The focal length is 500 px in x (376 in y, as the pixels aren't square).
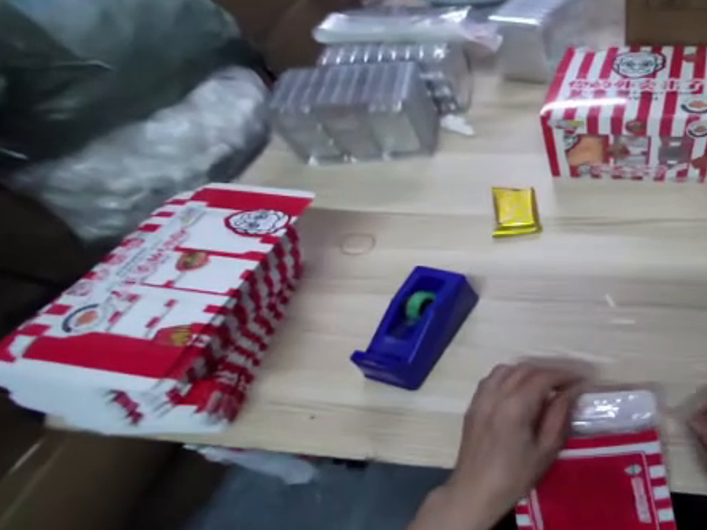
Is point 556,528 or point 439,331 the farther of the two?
point 439,331

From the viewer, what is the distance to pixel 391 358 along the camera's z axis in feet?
1.600

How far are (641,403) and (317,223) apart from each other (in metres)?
0.528

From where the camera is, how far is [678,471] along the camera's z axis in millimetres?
358

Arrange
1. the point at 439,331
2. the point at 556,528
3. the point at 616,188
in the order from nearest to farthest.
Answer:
the point at 556,528 → the point at 439,331 → the point at 616,188

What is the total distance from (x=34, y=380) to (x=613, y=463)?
1.575ft

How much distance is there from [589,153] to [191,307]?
0.476m

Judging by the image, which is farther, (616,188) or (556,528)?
(616,188)

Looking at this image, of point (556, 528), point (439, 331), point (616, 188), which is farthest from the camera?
point (616, 188)

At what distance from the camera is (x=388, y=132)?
74.1cm

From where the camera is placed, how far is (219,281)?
1.700 feet

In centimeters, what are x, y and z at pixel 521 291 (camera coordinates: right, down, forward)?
(18.3, 4.0, 54.8)

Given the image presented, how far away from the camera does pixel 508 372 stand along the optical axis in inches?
15.18

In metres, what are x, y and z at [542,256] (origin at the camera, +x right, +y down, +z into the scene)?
(0.217, -0.015, 0.567)

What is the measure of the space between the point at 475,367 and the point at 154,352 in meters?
0.269

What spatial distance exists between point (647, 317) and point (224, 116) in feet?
2.910

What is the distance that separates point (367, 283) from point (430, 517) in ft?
1.208

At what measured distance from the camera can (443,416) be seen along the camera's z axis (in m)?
0.488

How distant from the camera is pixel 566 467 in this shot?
1.212ft

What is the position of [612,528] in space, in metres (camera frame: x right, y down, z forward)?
(0.194, 0.279, 0.347)

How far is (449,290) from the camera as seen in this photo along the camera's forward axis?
0.511 meters

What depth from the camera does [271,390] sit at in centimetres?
58.5
